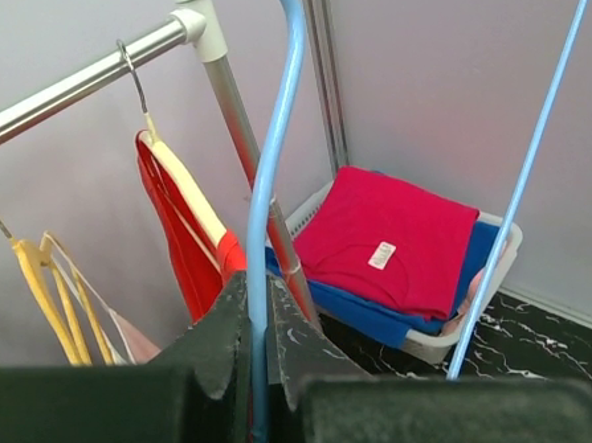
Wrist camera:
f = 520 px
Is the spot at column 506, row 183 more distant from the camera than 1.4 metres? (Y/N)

N.

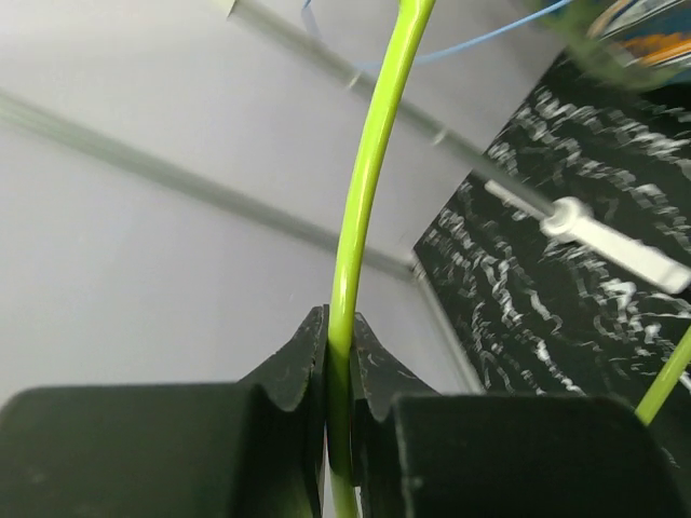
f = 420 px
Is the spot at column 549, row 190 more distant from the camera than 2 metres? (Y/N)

N.

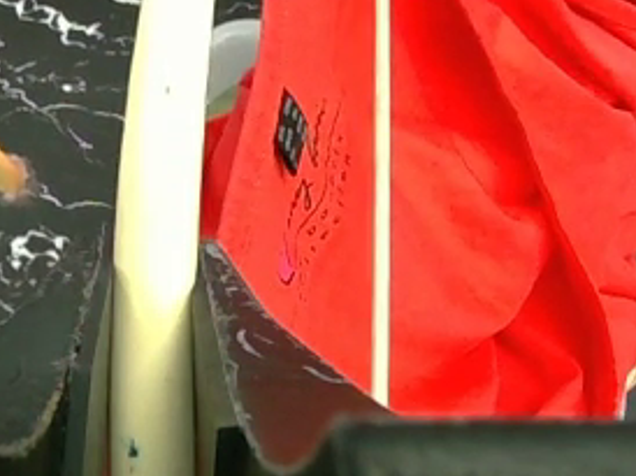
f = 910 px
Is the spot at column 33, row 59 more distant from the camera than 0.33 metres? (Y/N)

Y.

